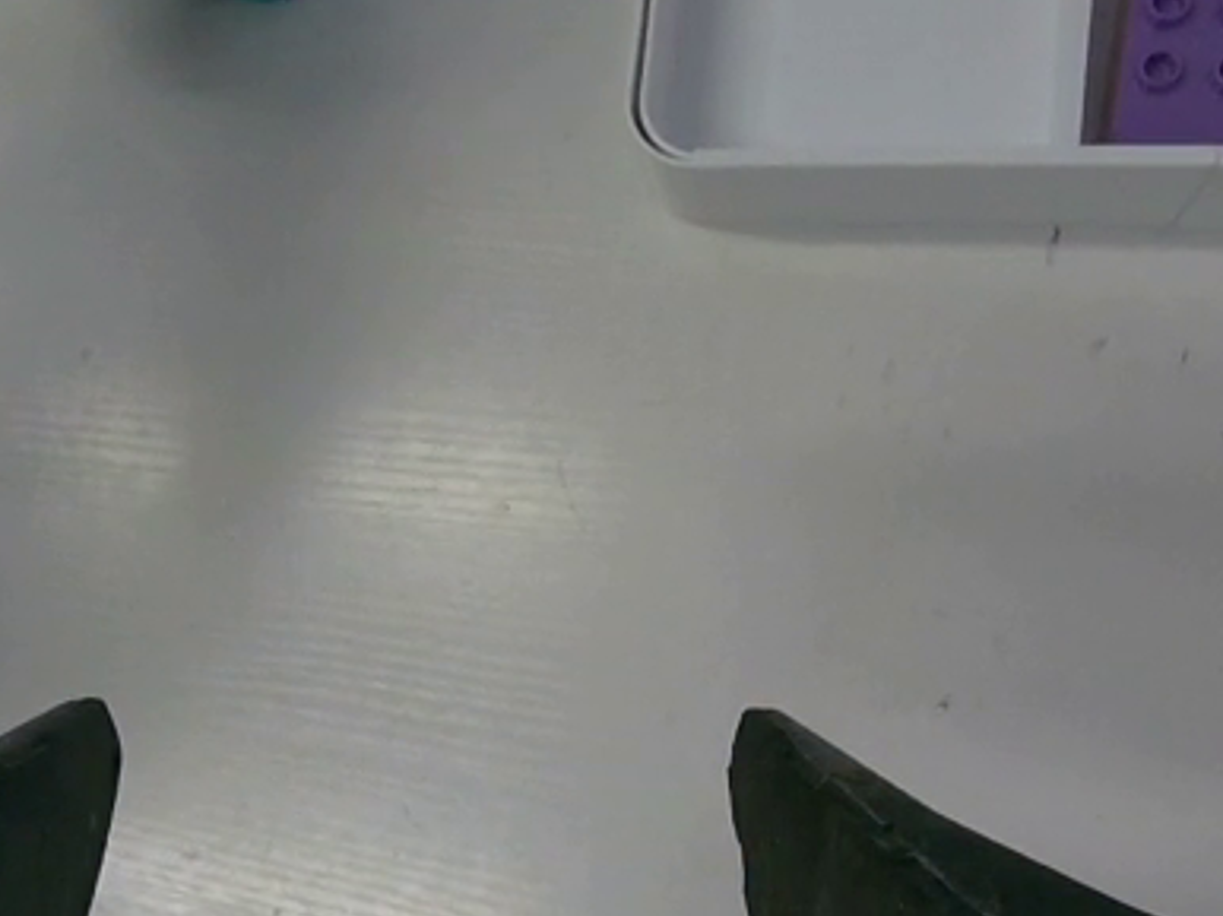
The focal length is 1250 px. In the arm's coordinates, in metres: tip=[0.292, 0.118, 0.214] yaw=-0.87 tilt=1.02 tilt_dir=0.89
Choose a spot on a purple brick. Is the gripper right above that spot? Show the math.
Purple brick: at (1192, 42)
Going straight down, the gripper lands at: (674, 727)
Gap right in the picture: about 0.130 m
Gap up in the picture: about 0.161 m
Picture right, in the arm's axes = (cos(yaw), sin(yaw)) = (cos(-0.87), sin(-0.87)) = (0.645, -0.764)
Picture up, in the arm's axes = (-sin(yaw), cos(yaw)) = (0.764, 0.645)
Move = gap right * picture right + gap up * picture up = 0.130 * (0.645, -0.764) + 0.161 * (0.764, 0.645) = (0.207, 0.005) m
Goal = tip + move = (0.292, 0.118) + (0.207, 0.005) = (0.499, 0.123) m
Length of the move = sqrt(0.207^2 + 0.005^2) = 0.207 m
Lined up (within 0.02 m)? 0.207 >= 0.02, so no
